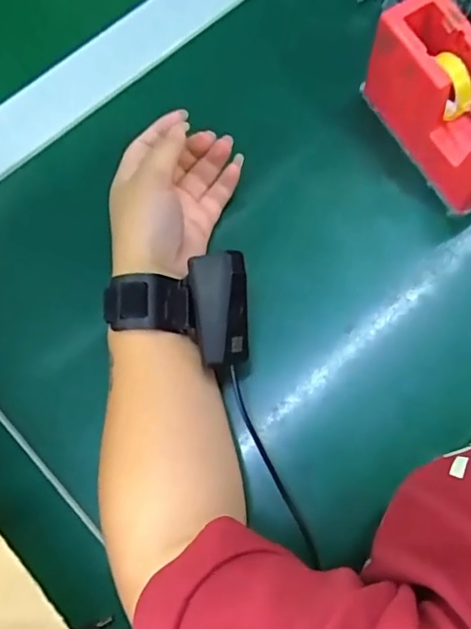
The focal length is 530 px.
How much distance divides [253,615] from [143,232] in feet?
0.75

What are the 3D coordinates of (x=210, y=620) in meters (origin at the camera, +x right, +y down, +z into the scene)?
(-0.010, 0.127, 0.212)

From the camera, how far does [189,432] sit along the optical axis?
32.7 centimetres

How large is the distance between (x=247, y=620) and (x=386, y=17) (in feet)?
1.22

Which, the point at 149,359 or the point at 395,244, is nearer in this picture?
the point at 149,359

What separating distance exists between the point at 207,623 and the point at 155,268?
211 mm

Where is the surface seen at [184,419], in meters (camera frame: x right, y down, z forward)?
(-0.029, 0.066, 0.329)

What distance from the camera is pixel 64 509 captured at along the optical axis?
367mm

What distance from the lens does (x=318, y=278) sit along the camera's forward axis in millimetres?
453

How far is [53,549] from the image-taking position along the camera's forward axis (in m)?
0.35

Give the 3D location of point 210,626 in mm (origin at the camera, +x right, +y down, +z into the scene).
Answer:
(-9, 127, 207)

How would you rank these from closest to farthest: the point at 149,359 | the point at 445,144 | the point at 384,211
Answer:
1. the point at 149,359
2. the point at 445,144
3. the point at 384,211

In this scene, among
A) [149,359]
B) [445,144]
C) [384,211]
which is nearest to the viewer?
[149,359]

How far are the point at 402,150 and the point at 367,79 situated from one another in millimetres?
58

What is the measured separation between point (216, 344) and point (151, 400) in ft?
0.17

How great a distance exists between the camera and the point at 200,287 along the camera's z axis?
0.34 metres

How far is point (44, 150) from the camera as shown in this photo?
1.545 feet

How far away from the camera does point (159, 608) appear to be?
0.830 feet

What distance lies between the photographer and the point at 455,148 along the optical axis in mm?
375

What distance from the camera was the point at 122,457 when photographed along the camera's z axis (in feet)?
1.05

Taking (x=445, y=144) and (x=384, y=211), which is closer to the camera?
(x=445, y=144)

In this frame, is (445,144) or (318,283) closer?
(445,144)

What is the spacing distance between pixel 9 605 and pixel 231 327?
0.20m
